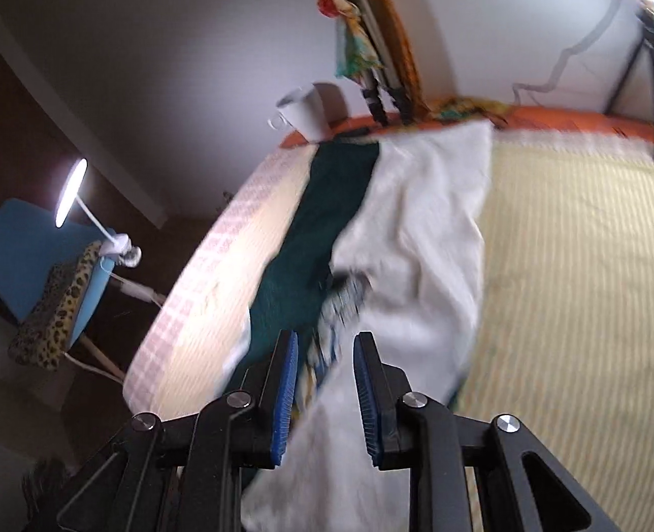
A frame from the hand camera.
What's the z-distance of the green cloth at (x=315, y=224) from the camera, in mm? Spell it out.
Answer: Three hundred ninety-two millimetres
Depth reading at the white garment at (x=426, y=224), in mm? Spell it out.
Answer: Three hundred eleven millimetres
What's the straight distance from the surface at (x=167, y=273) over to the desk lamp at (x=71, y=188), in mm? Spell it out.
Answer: One thousand ninety-seven millimetres
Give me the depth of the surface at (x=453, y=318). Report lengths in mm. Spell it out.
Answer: Two hundred thirty-seven millimetres
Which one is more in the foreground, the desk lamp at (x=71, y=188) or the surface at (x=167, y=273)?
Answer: The desk lamp at (x=71, y=188)
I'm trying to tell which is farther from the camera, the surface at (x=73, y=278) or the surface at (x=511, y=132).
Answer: The surface at (x=73, y=278)
